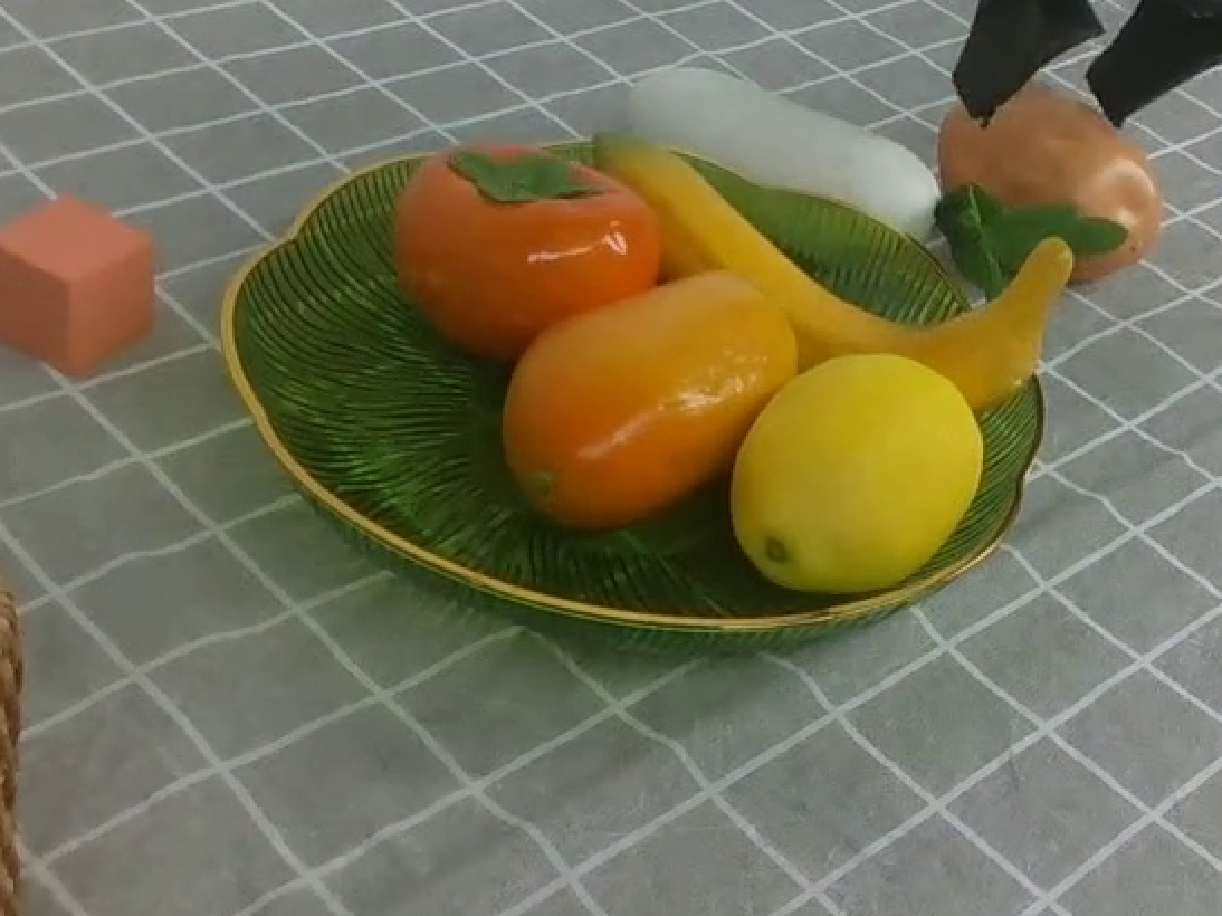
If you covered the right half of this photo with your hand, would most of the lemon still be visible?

no

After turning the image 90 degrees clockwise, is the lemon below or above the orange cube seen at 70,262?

below

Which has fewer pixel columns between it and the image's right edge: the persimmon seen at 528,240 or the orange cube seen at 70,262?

the persimmon

